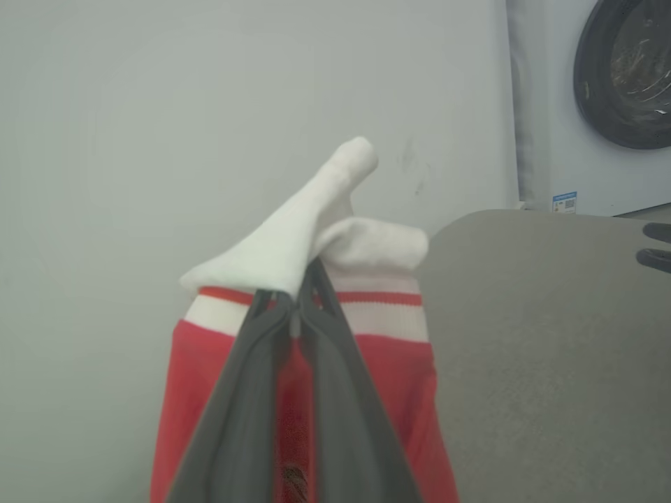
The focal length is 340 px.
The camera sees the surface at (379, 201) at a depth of 0.69 m.
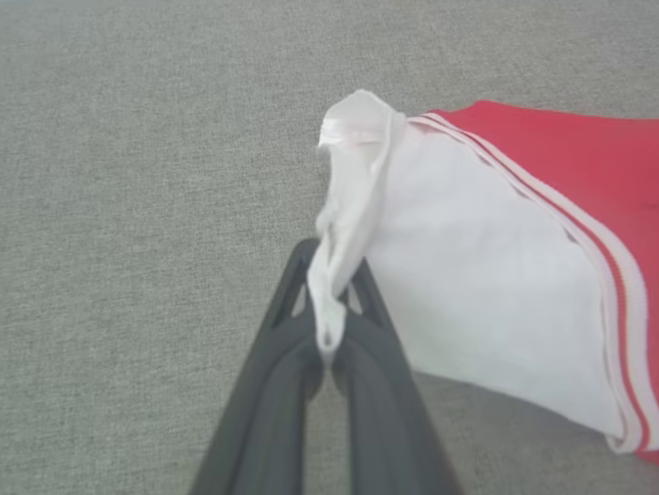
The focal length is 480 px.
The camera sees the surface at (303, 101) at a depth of 0.26 m.
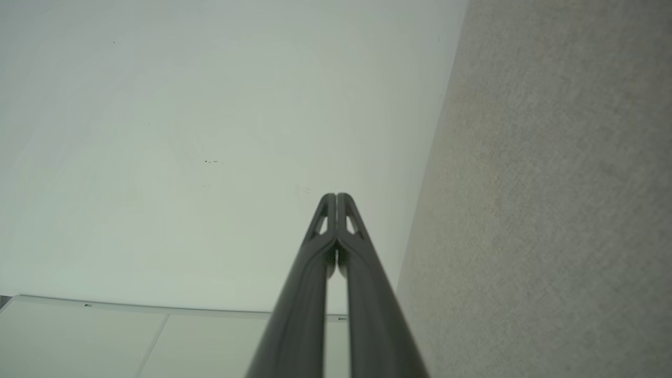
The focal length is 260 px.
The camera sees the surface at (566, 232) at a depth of 0.14 m.
